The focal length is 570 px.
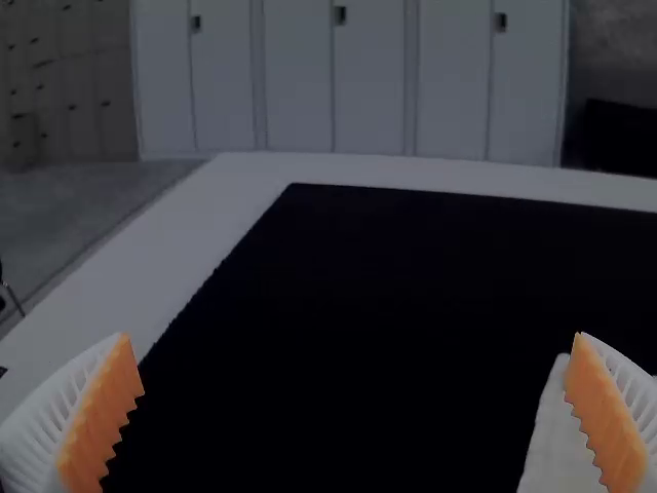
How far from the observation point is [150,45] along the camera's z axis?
3.472 meters

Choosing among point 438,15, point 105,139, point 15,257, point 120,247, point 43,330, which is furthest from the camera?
point 105,139

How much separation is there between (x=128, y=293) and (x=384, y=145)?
10.218 feet

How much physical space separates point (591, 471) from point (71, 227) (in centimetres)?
304.1

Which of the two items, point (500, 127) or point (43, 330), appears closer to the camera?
point (43, 330)

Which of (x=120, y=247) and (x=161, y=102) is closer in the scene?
(x=120, y=247)

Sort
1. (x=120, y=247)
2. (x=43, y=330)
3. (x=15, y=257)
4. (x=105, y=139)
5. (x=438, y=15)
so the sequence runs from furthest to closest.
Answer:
(x=105, y=139) > (x=438, y=15) > (x=15, y=257) > (x=120, y=247) > (x=43, y=330)

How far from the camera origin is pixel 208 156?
149.56 inches

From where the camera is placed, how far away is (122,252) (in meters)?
0.678

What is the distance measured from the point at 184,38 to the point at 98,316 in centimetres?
340.2

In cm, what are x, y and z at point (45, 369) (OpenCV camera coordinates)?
(-29.0, 10.4, 43.8)

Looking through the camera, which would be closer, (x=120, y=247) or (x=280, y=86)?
(x=120, y=247)

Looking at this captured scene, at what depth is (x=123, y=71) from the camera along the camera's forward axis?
11.769 ft

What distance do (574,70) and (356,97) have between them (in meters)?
1.576

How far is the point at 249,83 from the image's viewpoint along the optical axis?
11.519ft

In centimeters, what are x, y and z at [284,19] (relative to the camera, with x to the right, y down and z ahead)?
(-46.5, -150.2, 327.1)

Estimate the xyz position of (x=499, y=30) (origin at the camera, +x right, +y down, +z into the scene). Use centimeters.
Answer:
(85.5, -137.0, 308.5)

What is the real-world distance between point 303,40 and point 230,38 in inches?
19.70

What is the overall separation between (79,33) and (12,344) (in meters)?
3.930

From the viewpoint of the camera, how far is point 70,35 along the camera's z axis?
3.499 meters

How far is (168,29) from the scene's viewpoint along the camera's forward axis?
3.396m

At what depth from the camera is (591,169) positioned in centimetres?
347.6

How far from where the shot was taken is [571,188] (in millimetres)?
966
